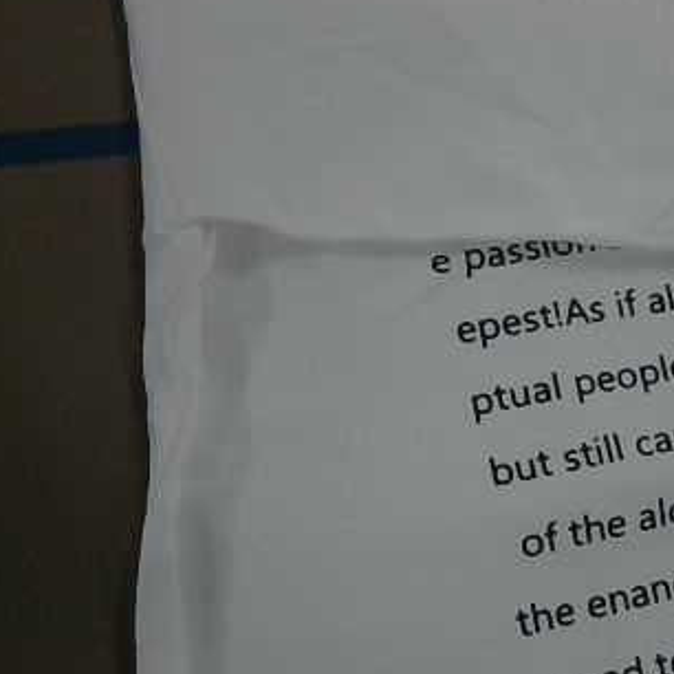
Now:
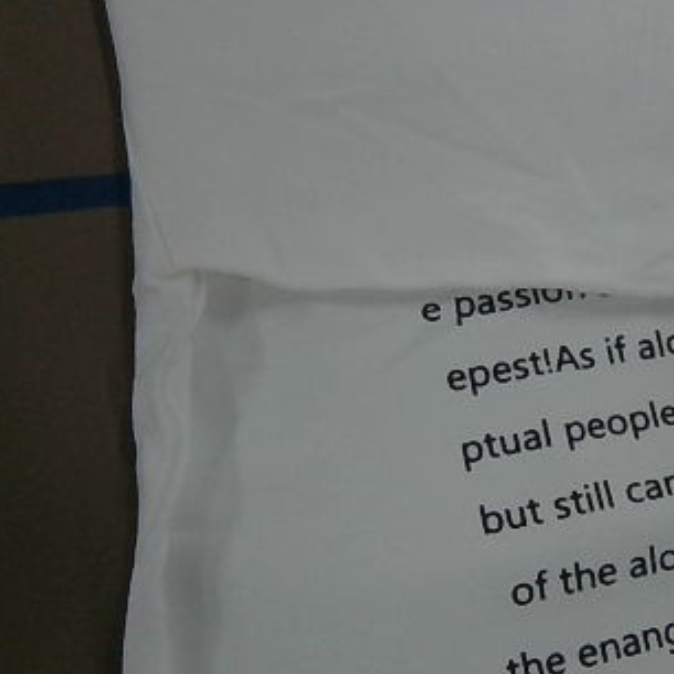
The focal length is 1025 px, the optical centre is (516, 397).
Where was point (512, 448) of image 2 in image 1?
[521, 400]
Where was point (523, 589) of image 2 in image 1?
[532, 540]
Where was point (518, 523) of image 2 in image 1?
[528, 475]
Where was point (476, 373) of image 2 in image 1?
[486, 325]
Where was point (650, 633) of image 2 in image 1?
[659, 585]
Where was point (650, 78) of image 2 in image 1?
[662, 29]
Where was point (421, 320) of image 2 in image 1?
[431, 272]
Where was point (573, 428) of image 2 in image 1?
[583, 381]
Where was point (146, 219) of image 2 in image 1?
[155, 168]
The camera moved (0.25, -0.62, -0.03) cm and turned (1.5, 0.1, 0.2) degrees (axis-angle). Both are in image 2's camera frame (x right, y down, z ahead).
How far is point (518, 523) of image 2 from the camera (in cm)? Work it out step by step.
In image 1: (528, 475)
Lens distortion: small
Without the rotation = (528, 475) rotated by (-1.5, -0.1, -0.2) degrees = (527, 502)
Parallax in y = 502 − 523 = -21 px
Pixels from centre = 502 − 397 = 105 px
Depth = (focal length × move down − pixels from centre × move ahead) / parallax = (1025 × (-0.62) − 105 × (-0.03)) / (-21) = (-635.5 − (-3.15)) / (-21) = -632.35 / (-21) = 30.1 cm
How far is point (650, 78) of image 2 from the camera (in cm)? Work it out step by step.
In image 1: (662, 29)
Lens distortion: small
Without the rotation = (662, 29) rotated by (-1.5, -0.1, -0.2) degrees = (658, 59)
Parallax in y = 59 − 78 = -19 px
Pixels from centre = 59 − 397 = -338 px
Depth = (focal length × move down − pixels from centre × move ahead) / parallax = (1025 × (-0.62) − (-338) × (-0.03)) / (-19) = (-635.5 − 10.14) / (-19) = -645.64 / (-19) = 34.0 cm
